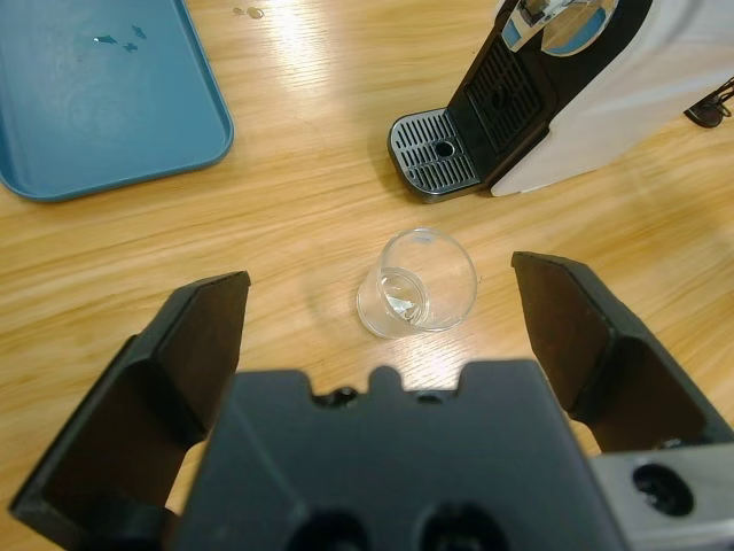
(1) Which is nearer to us in this shot, the point at (82,167) or the point at (693,258)? Use a full sentence.
Solution: Weighing the point at (82,167) against the point at (693,258) for camera distance, the nearer is the point at (82,167).
(2) How distant is the point at (632,195) from the point at (465,216)? Use a full sentence.
Solution: The real-world distance between the point at (465,216) and the point at (632,195) is approximately 24 cm.
(3) Depth of the point at (465,216) from the viewer? Use a full sentence.
Solution: Looking through the camera, the point at (465,216) is about 34 cm away.
(4) Is the point at (567,60) more distant from the camera than 40 cm?
Solution: No.
(5) closer to camera: the point at (513,187) or the point at (632,195)? Use a full sentence.
Solution: In this photo, of the point at (513,187) and the point at (632,195), the one closer to the camera is the point at (513,187).
(6) How far is the point at (516,470) from me, looking through this camera? Use a full sentence.
Solution: Judging by eye, the point at (516,470) is 4 cm from the camera.
(7) need distance the point at (693,258) to the point at (516,470)
Reply in plain English.
Solution: Straight-line distance, the point at (693,258) to the point at (516,470): 54 cm.
